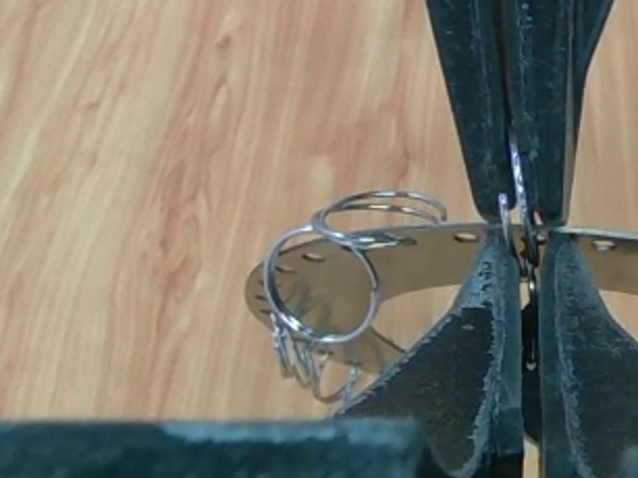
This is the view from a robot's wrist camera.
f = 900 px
From the camera, how far is the point at (121,129)? Tell me briefly. Roughly 547 mm.
What's the range from the camera to the point at (161,325)? Answer in a sentence. Its depth is about 482 mm.
When you look at this photo, can you tell me which of the two, the point at (452,183) or the point at (250,468), is positioned farther away from the camera that took it? Answer in a sentence. The point at (452,183) is more distant.
